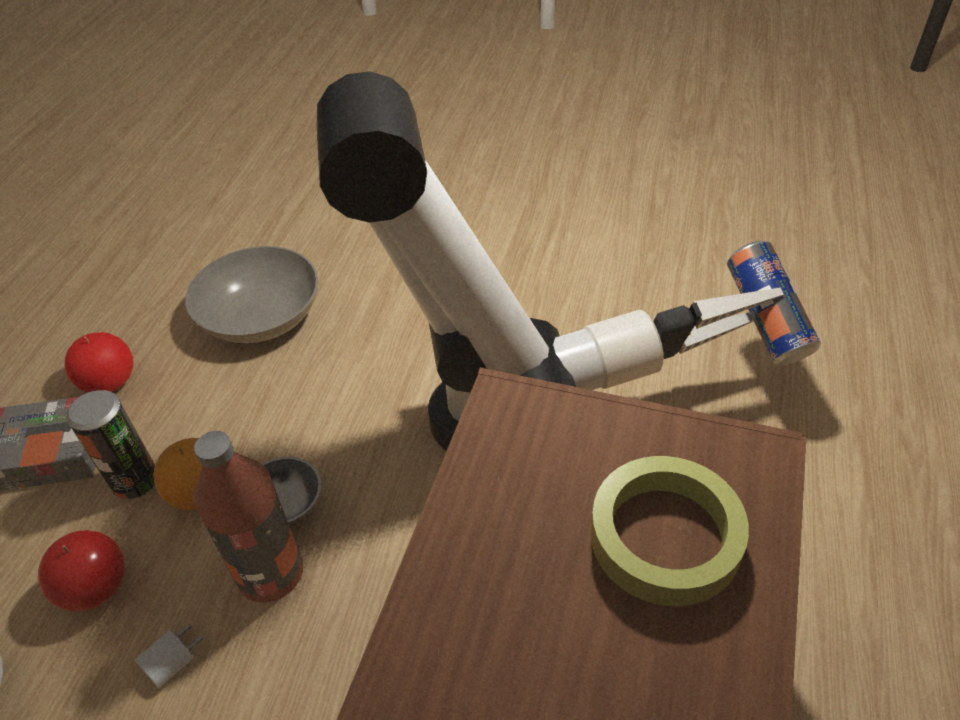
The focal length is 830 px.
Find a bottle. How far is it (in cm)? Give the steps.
Pixel: (246, 520)
Edges: (209, 532), (278, 498)
Size in pixels = √((278 − 209)² + (532 − 498)²) = 77 px
Real size ≈ 6.6 cm
Distance from the camera = focal length × real size / size in pixels = 830 × 6.6 / 77 = 71.1 cm
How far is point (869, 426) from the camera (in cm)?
96.2
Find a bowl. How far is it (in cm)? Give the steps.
Pixel: (252, 294)
Edges: (186, 294), (315, 294)
Size in pixels = 315 − 186 = 129 px
Real size ≈ 16.8 cm
Distance from the camera = focal length × real size / size in pixels = 830 × 16.8 / 129 = 108.1 cm
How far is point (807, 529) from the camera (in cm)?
87.4
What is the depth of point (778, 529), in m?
0.57
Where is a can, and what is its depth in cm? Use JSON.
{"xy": [112, 443], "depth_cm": 86.0}
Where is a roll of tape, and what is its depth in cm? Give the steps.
Pixel: (686, 485)
Edges: (593, 506), (742, 555)
Size in pixels = √((742 − 593)² + (555 − 506)²) = 157 px
Real size ≈ 10.0 cm
Distance from the camera = focal length × real size / size in pixels = 830 × 10.0 / 157 = 52.9 cm
